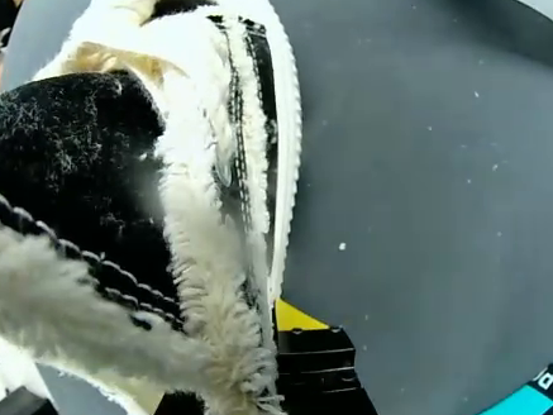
Operator: What distance is there between the point at (430, 192) and the point at (458, 124) in inches?
Robot: 1.9 inches
Operator: How far is the point at (430, 192) from me, looking through this camera in inches?
Robot: 5.1 inches
Operator: Taking depth into account, what's the distance between the point at (375, 210) and the point at (439, 152) in inches?
Robot: 2.0 inches
Operator: The point at (439, 152) is less than 10 inches from camera, true? Answer yes or no.
Robot: Yes
Operator: At what distance from the camera does the point at (409, 270) appear in inches?
Robot: 5.2 inches
